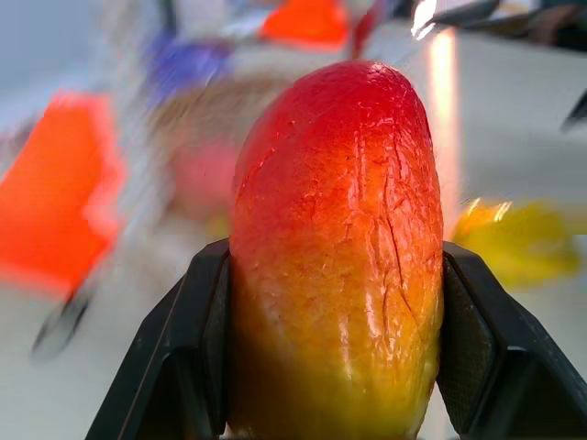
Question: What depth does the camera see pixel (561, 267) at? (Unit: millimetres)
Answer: 230

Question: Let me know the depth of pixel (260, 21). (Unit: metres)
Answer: 0.673

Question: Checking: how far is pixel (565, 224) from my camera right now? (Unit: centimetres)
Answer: 25.0

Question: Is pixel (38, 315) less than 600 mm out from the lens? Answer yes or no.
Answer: yes

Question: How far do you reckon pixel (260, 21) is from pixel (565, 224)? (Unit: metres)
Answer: 0.619

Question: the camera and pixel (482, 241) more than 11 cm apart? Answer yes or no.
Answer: yes

